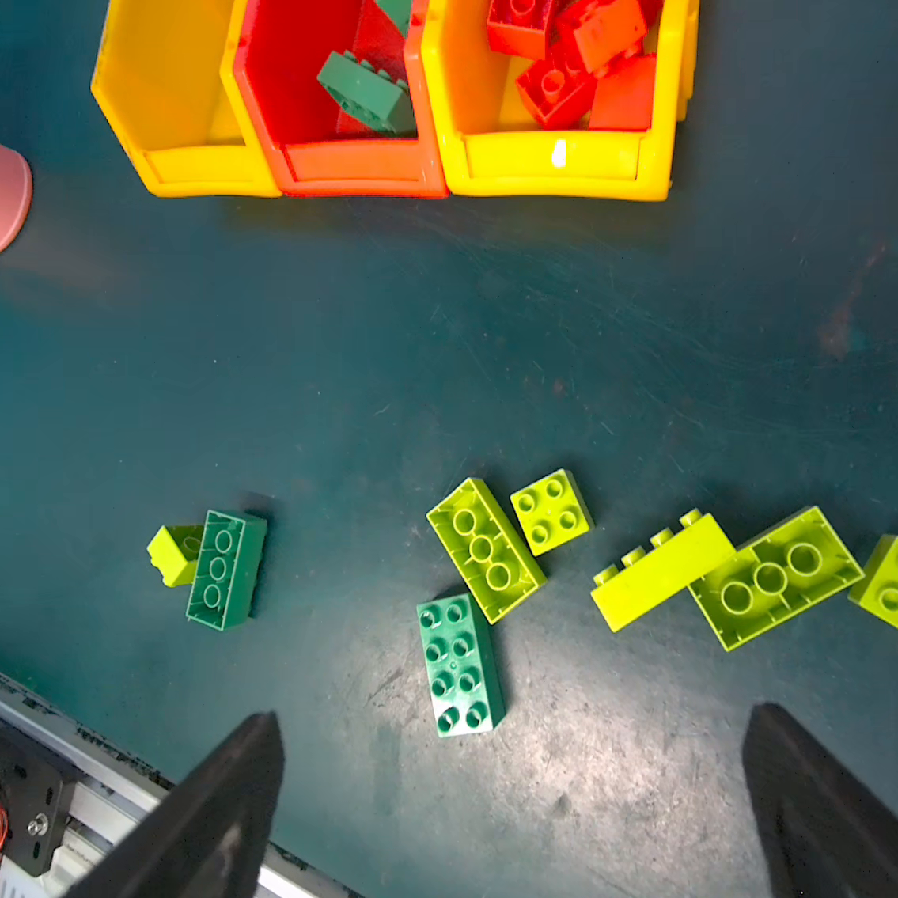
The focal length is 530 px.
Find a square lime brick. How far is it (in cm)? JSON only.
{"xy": [549, 503], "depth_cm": 27.4}
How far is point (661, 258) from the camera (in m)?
0.287
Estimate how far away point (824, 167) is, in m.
0.266
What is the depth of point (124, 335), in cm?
41.6
